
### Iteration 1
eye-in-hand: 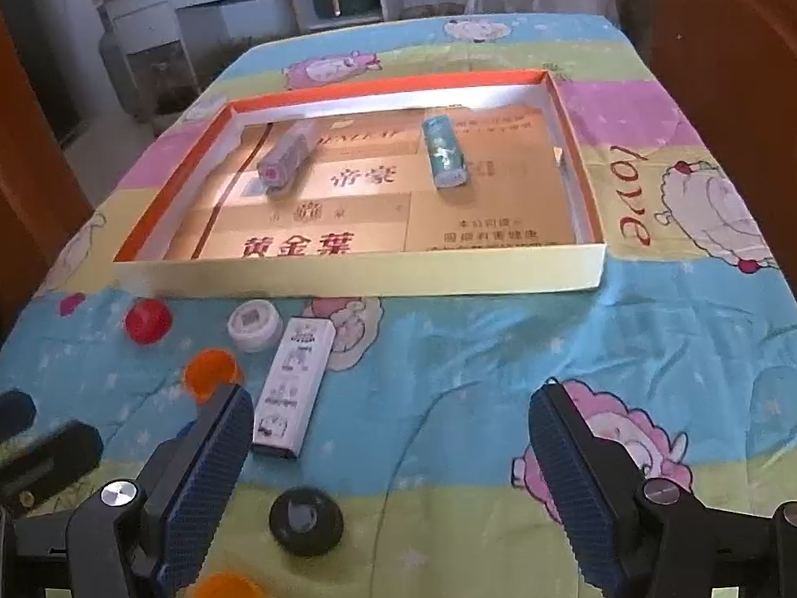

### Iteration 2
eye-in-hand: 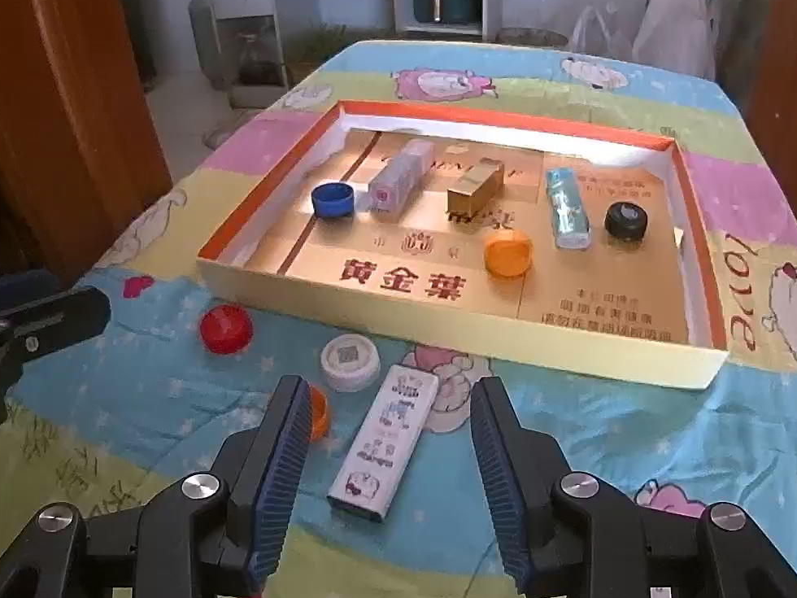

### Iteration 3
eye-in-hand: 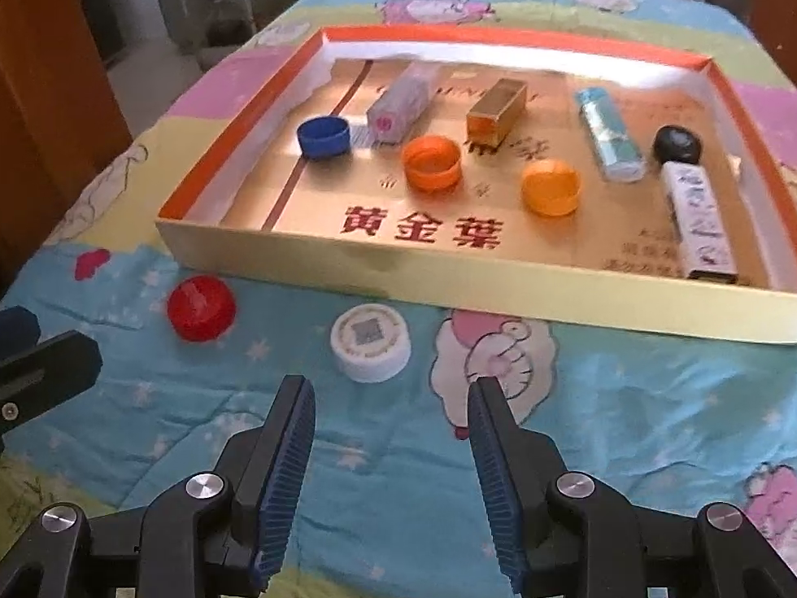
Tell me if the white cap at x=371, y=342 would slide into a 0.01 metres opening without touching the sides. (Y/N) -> N.
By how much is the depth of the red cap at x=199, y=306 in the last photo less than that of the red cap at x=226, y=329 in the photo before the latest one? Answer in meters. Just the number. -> 0.065
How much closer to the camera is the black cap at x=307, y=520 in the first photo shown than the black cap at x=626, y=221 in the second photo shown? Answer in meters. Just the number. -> 0.130
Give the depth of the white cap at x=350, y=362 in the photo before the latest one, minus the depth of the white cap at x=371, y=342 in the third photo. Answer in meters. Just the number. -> 0.064
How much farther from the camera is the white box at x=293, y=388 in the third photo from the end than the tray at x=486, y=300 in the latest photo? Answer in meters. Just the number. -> 0.038
